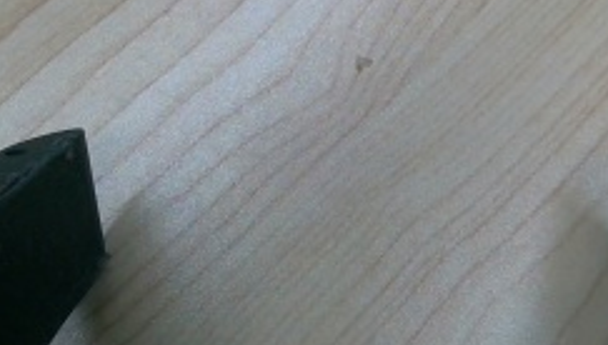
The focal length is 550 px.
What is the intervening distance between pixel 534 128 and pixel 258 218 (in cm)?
5.6

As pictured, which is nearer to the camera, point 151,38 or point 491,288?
point 491,288

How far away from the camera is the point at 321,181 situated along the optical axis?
102 millimetres

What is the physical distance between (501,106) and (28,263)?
0.087 m

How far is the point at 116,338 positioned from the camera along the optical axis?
94 millimetres

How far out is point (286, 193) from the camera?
10.2cm

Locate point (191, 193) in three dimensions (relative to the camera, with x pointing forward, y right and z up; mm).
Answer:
(102, -21, -4)

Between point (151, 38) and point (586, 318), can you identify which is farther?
point (151, 38)

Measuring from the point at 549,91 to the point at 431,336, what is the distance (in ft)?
0.180

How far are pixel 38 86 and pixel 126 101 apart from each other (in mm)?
19

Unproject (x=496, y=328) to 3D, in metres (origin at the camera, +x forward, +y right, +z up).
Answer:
(0.092, 0.033, -0.027)

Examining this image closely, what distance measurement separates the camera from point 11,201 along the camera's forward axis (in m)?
0.066

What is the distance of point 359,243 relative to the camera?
9.8 cm

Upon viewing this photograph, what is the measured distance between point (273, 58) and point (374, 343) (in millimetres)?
59

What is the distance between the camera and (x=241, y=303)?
9.5cm

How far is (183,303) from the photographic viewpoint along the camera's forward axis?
3.75 inches

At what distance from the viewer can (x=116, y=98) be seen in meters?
0.110

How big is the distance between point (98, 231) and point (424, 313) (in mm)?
58

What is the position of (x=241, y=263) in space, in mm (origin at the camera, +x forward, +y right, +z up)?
(97, -11, -16)

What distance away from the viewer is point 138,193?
103 mm
